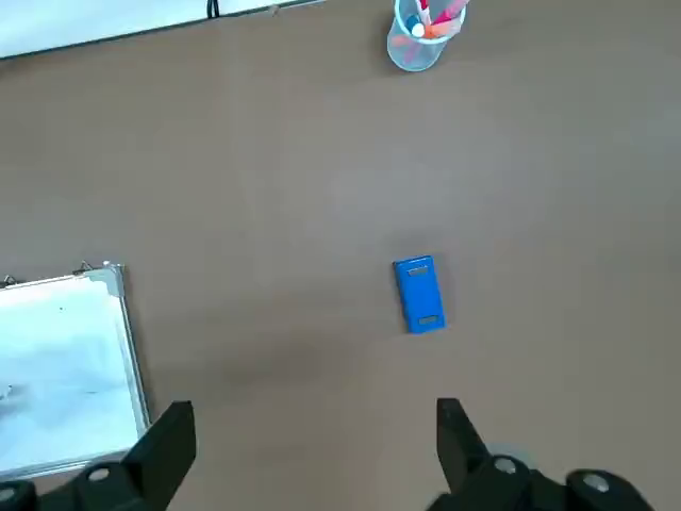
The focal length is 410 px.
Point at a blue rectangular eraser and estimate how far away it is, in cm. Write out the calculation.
Pixel: (415, 274)
Opposite edges: (412, 259), (427, 331)
Apparent span = √((427 - 412)² + (331 - 259)²) = 74 px
True span ≈ 10.8 cm
Depth = focal length × true span / apparent span = 410 × 10.8 / 74 = 59.8 cm
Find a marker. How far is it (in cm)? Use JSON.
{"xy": [412, 23], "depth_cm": 53.9}
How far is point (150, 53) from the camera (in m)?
0.605
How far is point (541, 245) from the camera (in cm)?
62.5
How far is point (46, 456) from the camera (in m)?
0.630
